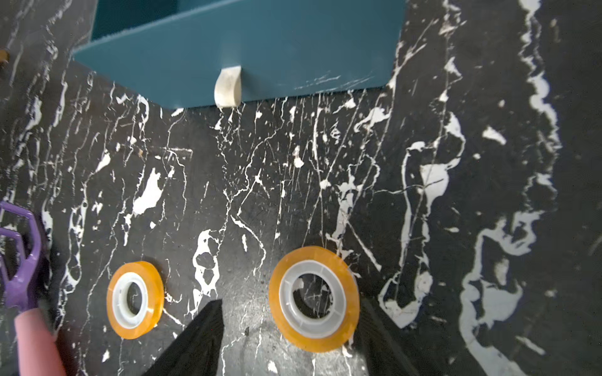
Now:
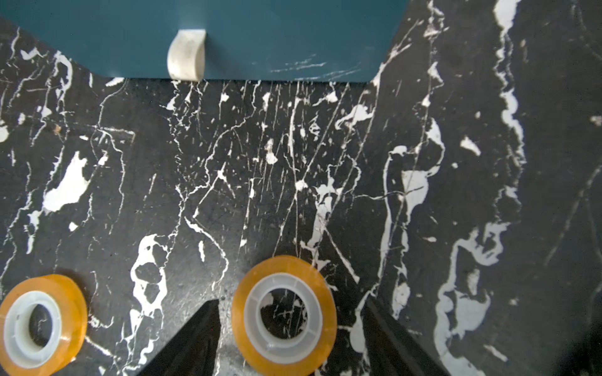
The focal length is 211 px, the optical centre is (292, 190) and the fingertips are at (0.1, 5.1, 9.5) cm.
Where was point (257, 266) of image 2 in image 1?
[288, 255]
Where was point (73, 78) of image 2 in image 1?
[149, 113]
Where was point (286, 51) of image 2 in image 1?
[305, 71]
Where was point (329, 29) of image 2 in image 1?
[338, 50]
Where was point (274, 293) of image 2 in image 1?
[304, 278]
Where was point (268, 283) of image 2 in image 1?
[298, 269]
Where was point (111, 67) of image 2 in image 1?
[174, 101]
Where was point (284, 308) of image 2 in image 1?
[313, 292]
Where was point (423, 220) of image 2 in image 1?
[444, 211]
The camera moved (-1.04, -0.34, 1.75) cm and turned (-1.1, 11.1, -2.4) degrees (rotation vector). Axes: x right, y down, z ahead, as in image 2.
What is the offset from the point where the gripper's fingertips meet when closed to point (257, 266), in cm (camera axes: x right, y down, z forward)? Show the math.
Same point in image 1: (288, 255)
Lens distortion: small
Without the rotation = (288, 255) rotated by (1.1, -11.1, 2.4) degrees = (244, 251)
Disparity in y = 251 - 266 = -15 px
Pixels from centre = 251 - 190 = 61 px
Depth = (focal length * move down - pixels from centre * move ahead) / disparity = (211 * (-0.34) - 61 * 1.75) / (-15) = (-71.74 - 106.75) / (-15) = -178.49 / (-15) = 11.9 cm
Right of the camera ≈ -2.0 cm
Down from the camera ≈ 4.0 cm
From the fingertips = (right, down, depth) - fingertips = (-2.0, 4.0, 11.9) - (0.1, 5.1, 9.5) = (-2.1, -1.1, 2.4) cm
Between the fingers? no
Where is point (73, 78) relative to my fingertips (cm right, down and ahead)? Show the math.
Same point in image 1: (149, 113)
Lens distortion: small
Without the rotation = (149, 113) rotated by (1.1, -11.1, 2.4) degrees = (82, 86)
Disparity in x = 82 - 73 = 9 px, too small to triangulate
Depth ≈ 15.2 cm
Right of the camera ≈ -15.8 cm
Down from the camera ≈ -7.6 cm
From the fingertips = (right, down, depth) - fingertips = (-15.8, -7.6, 15.2) - (0.1, 5.1, 9.5) = (-15.9, -12.7, 5.7) cm
Between the fingers? no
